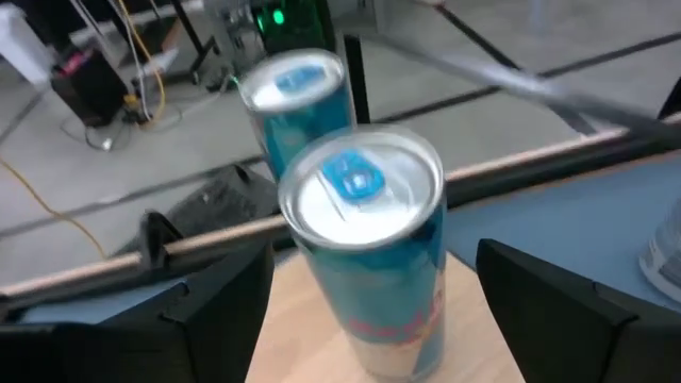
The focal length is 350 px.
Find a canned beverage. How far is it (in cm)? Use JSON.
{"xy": [363, 182], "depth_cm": 11.2}
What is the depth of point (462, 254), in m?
0.281
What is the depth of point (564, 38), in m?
2.119
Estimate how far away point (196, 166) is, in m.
1.966
